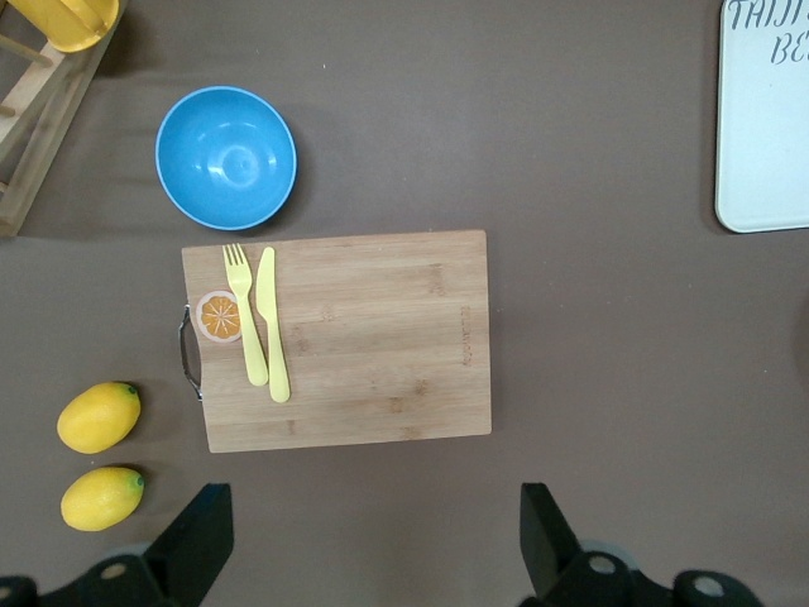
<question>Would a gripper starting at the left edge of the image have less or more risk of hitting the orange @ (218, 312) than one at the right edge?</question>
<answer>more</answer>
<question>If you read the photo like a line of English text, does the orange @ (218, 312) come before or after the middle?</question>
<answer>before</answer>
